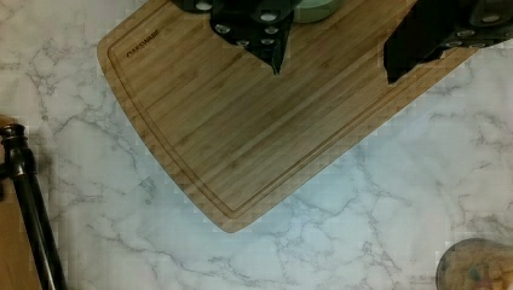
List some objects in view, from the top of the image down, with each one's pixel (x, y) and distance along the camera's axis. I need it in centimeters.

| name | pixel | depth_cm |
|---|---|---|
| wooden cutting board | [237, 137] | 43.4 |
| clear glass jar | [476, 264] | 36.0 |
| wooden cutting board | [17, 268] | 39.4 |

